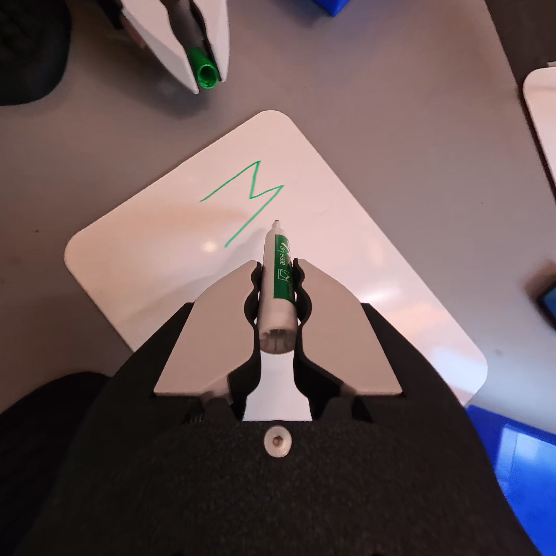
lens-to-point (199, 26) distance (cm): 17.2
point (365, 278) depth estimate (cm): 21.2
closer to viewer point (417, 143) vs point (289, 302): point (289, 302)
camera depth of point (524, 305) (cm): 22.6
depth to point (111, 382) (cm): 6.5
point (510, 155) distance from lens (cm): 24.4
